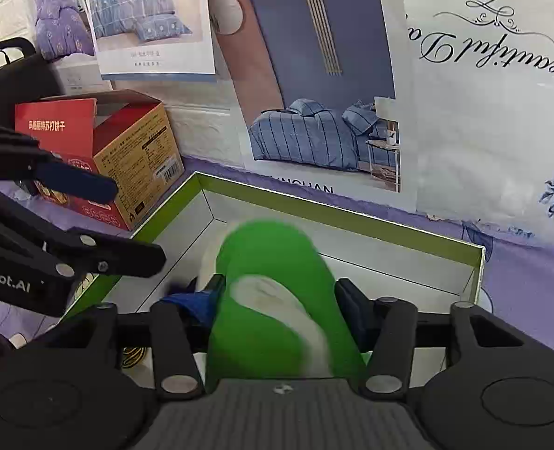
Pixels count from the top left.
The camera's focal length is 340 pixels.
**Question:** What's the distance to pixel (x=162, y=429) from the camera position?
(A) 46 millimeters
(B) 81 millimeters
**Answer:** A

**Question:** What depth does the camera see pixel (x=533, y=311) at?
(A) 118 millimeters
(B) 473 millimeters
(C) 236 millimeters
(D) 59 millimeters
**Answer:** C

**Question:** Is pixel (x=121, y=183) less than 300 millimeters out from the lens?
(A) No
(B) Yes
**Answer:** A

